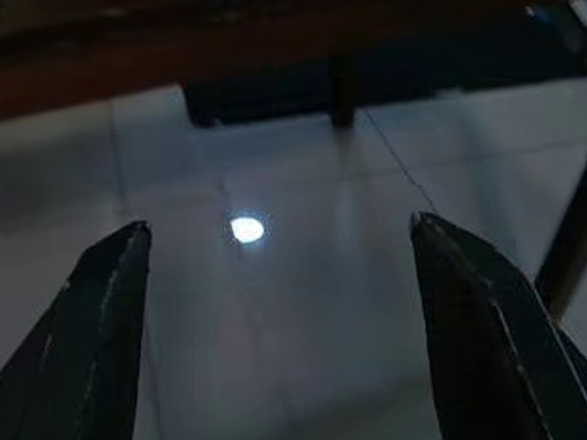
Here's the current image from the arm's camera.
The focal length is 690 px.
Which is the more distant of the spot at (510, 306) and the spot at (564, 239)? Tell me briefly. Answer: The spot at (564, 239).
Looking at this photo, what's the depth of the spot at (145, 36)? [meters] Tell me briefly. Answer: About 0.425 metres from the camera.
Who's farther from the camera here, the spot at (4, 403) or the spot at (392, 12)? Tell me briefly. Answer: I think the spot at (392, 12).
Depth of the spot at (560, 298) from the viewer? [meters] Tell me briefly. Answer: 1.009 metres, roughly.
What's the range from the camera to the spot at (513, 311)? [meters] Tell me briefly. Answer: 0.080 metres.
I'm wondering how far the spot at (392, 12) is from the spot at (145, 36). [meters] Tell me briefly. Answer: My estimate is 0.186 metres.
